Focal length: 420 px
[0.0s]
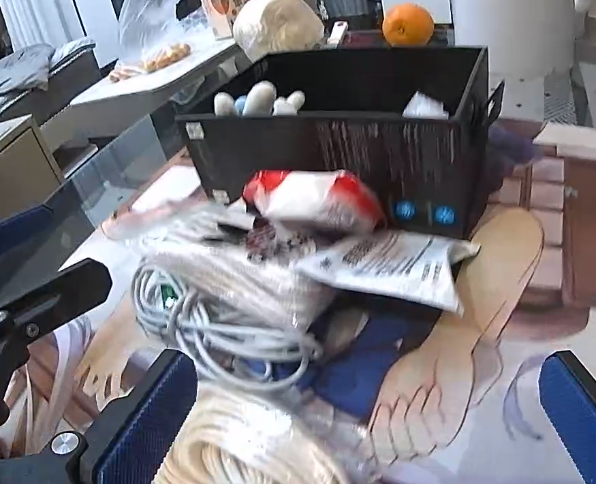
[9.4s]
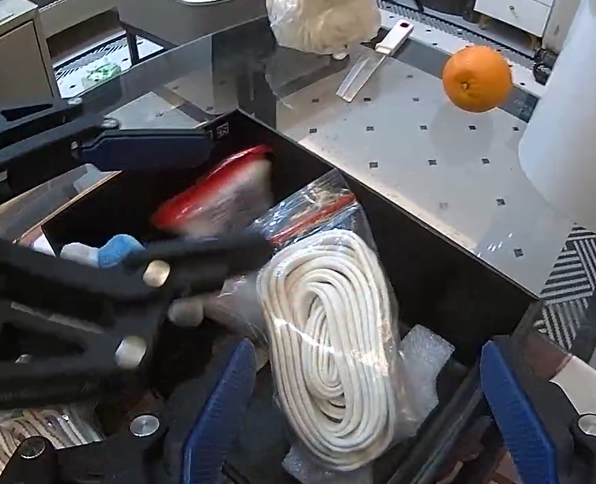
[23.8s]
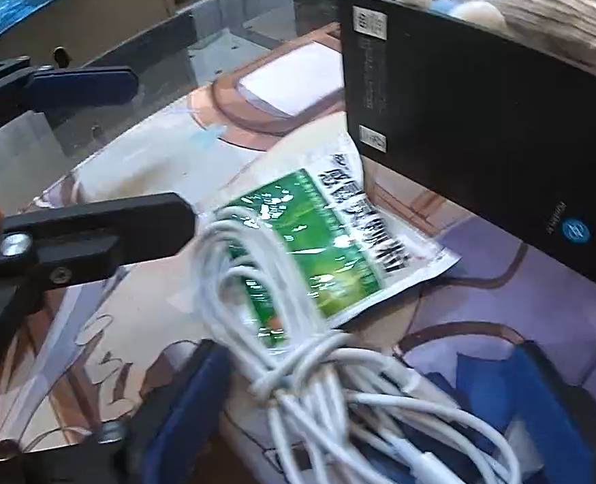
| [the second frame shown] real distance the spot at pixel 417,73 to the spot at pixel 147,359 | 397 millimeters |
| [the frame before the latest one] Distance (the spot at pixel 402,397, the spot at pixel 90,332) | 108 millimeters |
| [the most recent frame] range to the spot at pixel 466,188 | 142 millimeters |
